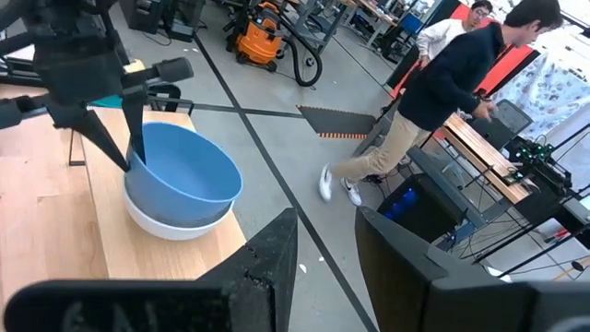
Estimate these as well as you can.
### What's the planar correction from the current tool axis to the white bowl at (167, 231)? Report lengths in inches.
left: 6.7 inches and down: 5.7 inches

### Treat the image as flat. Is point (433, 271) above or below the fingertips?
below

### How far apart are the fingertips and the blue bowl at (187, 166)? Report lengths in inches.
about 14.3 inches

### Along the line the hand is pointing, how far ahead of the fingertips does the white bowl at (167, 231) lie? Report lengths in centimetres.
about 21.7 centimetres

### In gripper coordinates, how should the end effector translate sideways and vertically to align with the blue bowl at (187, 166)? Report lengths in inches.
left: 6.7 inches and down: 3.7 inches

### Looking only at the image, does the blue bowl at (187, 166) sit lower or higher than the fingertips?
higher

